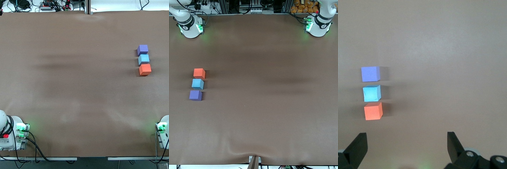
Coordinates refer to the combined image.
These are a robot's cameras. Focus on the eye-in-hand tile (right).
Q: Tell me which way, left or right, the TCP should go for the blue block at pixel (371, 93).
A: left
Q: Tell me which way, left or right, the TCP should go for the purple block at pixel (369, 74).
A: left
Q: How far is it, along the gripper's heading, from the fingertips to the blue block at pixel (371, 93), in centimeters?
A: 40.7 cm
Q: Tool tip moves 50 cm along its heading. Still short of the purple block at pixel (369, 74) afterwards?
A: nope
